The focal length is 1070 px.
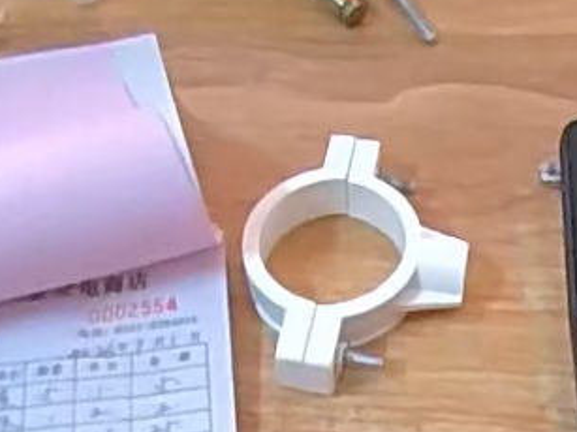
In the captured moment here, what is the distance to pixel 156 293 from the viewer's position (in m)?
0.330

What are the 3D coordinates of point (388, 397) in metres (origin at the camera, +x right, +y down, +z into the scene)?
(0.030, 0.054, 0.314)

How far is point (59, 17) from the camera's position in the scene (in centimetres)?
44.1

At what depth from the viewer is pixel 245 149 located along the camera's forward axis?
38.2cm

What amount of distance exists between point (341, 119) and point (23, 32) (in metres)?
0.137

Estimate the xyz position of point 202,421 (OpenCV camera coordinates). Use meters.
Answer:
(-0.024, 0.059, 0.306)

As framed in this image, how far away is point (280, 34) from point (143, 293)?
143 millimetres

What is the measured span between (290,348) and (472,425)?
0.189 feet

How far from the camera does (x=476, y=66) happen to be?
40.3 cm

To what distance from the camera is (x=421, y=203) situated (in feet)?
1.171

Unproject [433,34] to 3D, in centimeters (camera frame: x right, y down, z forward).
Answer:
(5.7, -7.1, 41.4)

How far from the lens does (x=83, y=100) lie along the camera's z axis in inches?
15.67

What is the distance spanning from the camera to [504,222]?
1.157 ft

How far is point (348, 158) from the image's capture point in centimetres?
35.1

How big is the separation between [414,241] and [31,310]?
0.119 meters

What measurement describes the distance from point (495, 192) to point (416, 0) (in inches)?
4.17

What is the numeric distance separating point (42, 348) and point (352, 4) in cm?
18.3

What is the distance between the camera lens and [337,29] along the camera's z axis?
0.426 meters
